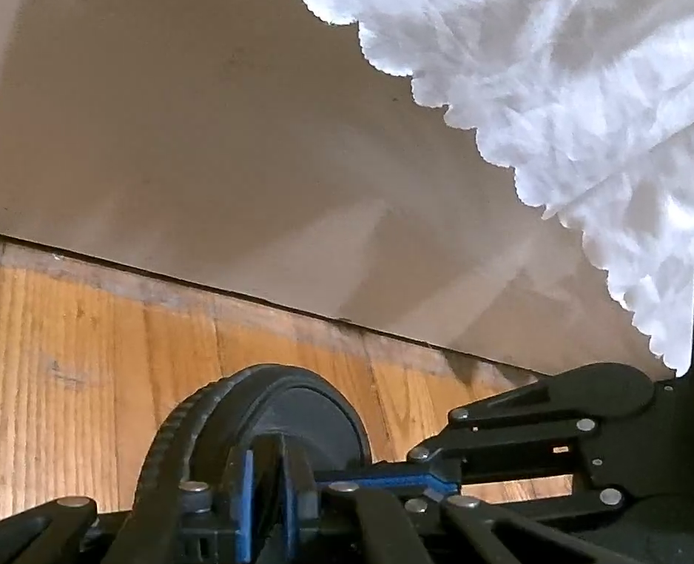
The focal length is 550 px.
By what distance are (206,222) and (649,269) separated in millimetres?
337

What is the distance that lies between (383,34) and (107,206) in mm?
168

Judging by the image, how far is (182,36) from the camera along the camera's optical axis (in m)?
0.215

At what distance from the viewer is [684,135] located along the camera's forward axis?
0.331 m

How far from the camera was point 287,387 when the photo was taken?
239 mm

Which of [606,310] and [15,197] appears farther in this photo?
[606,310]

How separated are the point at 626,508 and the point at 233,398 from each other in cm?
15.9

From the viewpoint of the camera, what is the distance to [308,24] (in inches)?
8.99

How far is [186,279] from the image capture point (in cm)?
34.1

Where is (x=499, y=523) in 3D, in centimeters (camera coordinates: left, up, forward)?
(-2.9, -4.3, 9.2)

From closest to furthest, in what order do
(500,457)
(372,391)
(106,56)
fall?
(500,457)
(106,56)
(372,391)

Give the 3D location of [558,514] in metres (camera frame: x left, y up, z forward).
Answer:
(-0.067, -0.068, 0.148)

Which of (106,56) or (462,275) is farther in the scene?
(462,275)

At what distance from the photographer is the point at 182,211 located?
296 millimetres

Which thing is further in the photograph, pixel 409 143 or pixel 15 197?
pixel 409 143

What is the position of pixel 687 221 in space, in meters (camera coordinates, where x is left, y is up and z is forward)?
(-0.269, 0.052, 0.370)

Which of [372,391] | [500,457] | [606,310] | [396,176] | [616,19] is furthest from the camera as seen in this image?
[606,310]

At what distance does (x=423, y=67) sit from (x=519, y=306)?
312mm

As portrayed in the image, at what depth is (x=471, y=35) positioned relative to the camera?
0.725 feet

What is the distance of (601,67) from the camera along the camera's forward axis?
0.892 feet

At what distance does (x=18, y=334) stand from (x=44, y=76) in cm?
13.0

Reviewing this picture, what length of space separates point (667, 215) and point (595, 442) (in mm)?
270

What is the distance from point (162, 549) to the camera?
0.075 meters
